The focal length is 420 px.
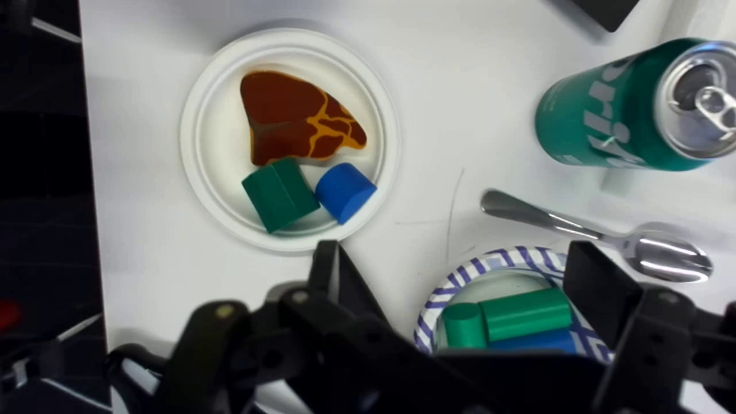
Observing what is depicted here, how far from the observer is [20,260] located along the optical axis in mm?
1013

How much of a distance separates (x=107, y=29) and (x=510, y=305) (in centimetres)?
33.9

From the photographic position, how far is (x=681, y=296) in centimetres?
11.6

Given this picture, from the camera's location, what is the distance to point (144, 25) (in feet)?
0.934

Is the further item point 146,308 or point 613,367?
point 146,308

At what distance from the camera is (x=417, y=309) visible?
327 millimetres

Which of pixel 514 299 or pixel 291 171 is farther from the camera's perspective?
pixel 514 299

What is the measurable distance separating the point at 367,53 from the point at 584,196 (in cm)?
19.6

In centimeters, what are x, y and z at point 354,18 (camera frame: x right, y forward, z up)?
(-1.2, 29.2, 13.2)

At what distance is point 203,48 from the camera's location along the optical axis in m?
0.289

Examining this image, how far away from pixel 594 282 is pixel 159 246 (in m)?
0.283

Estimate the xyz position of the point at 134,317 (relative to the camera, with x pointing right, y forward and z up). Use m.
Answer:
(-0.176, 0.313, -0.081)

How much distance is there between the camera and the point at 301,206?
275 millimetres

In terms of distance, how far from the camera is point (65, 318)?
103.6cm

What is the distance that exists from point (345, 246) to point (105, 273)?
0.575 ft

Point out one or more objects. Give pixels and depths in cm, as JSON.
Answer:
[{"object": "Sprite can", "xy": [627, 108], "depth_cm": 21.6}, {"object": "white plate", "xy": [221, 144], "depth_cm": 29.6}, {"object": "spoon", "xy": [662, 253], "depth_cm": 31.6}]

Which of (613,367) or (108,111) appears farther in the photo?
(108,111)

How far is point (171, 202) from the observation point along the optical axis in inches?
11.93
